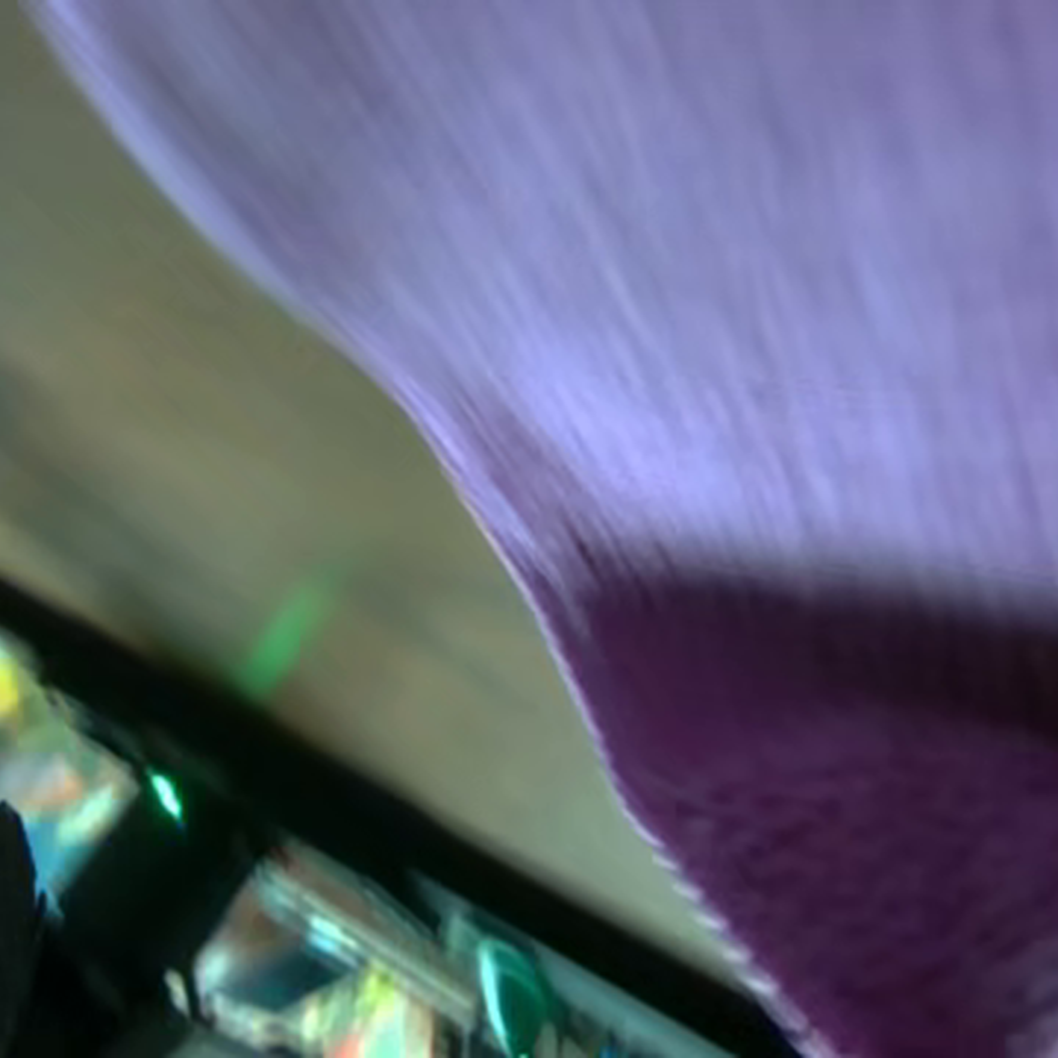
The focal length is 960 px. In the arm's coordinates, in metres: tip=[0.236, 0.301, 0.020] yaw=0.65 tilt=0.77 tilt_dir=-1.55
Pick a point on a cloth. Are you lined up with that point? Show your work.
Cloth: at (877, 307)
Spot straight below the gripper: (621, 619)
Error right in the picture ≈ 0.010 m
Error up in the picture ≈ 0.058 m
Picture right, in the arm's axes = (cos(yaw), sin(yaw)) = (cos(0.65), sin(0.65)) = (0.796, 0.605)
Picture up, in the arm's axes = (-sin(yaw), cos(yaw)) = (-0.605, 0.796)
Move = error right × picture right + error up × picture up = 0.010 × (0.796, 0.605) + 0.058 × (-0.605, 0.796) = (-0.027, 0.052) m
Goal = tip + move = (0.236, 0.301) + (-0.027, 0.052) = (0.209, 0.353) m
Length of the move = √((-0.027)² + 0.052²) = 0.059 m
Lined up (within 0.02 m)? 0.059 ≥ 0.02, so no
